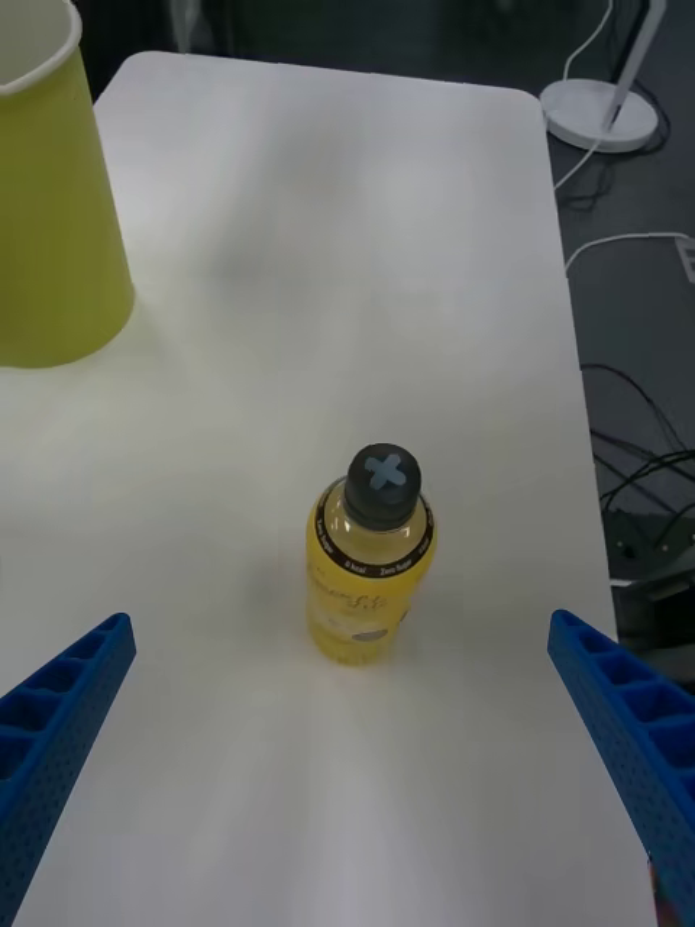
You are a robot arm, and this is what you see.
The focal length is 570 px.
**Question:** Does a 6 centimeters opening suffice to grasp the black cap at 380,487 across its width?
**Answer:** yes

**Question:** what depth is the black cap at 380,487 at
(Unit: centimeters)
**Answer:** 22.3

